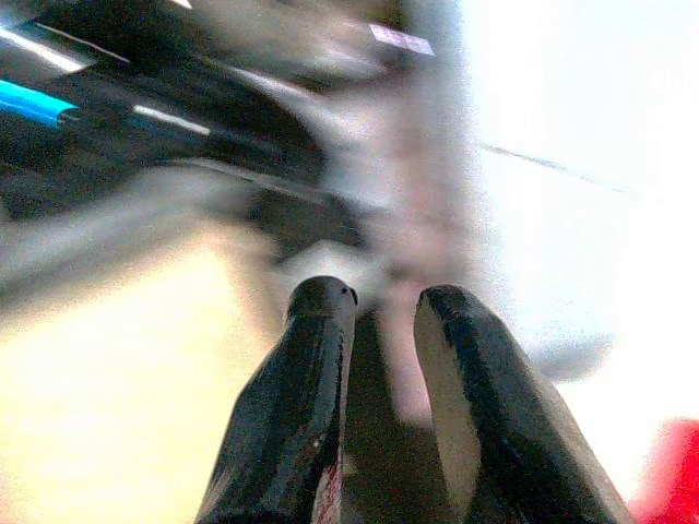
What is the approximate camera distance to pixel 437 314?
85 millimetres

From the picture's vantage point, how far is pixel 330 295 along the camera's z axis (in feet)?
0.307

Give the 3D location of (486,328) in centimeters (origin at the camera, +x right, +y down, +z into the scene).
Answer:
(2.4, 1.2, 7.5)

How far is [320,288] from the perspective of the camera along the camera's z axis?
0.096 meters

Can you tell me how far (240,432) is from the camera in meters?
0.061

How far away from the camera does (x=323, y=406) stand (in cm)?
6.2

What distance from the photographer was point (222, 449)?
0.060 m

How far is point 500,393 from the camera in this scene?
62mm

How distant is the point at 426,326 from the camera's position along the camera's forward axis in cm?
9.4

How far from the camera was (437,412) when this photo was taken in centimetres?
8.1
